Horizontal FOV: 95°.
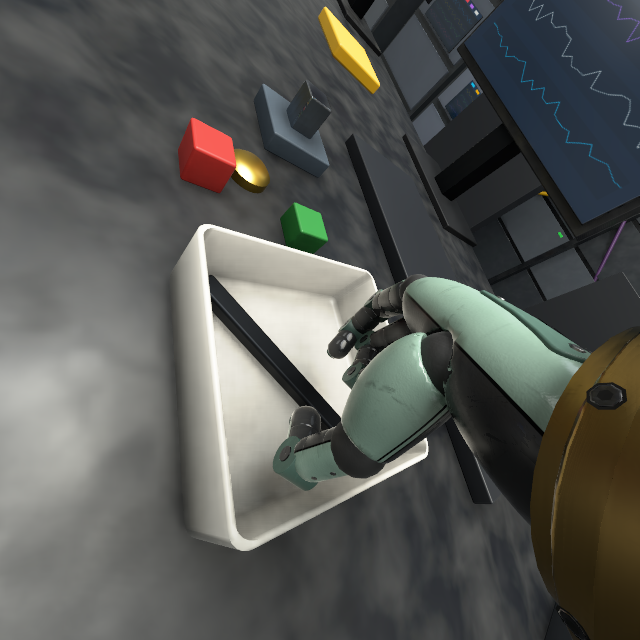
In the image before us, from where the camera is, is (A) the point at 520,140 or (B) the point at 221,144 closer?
(B) the point at 221,144

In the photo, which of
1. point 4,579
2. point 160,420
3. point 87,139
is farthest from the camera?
point 87,139

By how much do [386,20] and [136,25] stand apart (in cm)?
251.1

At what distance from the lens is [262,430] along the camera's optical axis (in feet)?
0.512

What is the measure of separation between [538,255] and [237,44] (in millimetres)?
2237

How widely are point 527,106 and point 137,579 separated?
767 mm

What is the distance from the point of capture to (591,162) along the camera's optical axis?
45.0 centimetres

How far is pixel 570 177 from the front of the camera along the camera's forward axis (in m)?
0.468

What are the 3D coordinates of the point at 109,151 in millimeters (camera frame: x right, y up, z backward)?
(-121, 97, -167)

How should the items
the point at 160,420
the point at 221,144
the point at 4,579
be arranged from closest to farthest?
1. the point at 4,579
2. the point at 160,420
3. the point at 221,144

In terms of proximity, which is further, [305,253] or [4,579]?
[305,253]

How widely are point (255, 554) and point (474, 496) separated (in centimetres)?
21.8

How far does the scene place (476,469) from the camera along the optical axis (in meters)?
0.262

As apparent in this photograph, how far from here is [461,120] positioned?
1.146m

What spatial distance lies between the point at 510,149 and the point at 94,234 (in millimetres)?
703

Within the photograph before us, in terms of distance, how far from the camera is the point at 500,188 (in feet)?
3.372

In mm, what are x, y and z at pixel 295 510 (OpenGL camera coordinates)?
(-10, -76, -115)

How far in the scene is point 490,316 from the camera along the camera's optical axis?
0.071 meters

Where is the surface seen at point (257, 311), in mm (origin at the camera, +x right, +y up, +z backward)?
(-40, 5, -186)

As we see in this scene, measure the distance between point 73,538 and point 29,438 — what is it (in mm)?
38

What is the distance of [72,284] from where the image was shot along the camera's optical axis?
0.129 metres

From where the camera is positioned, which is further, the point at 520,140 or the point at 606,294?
the point at 606,294

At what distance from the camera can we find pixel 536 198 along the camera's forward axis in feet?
6.424
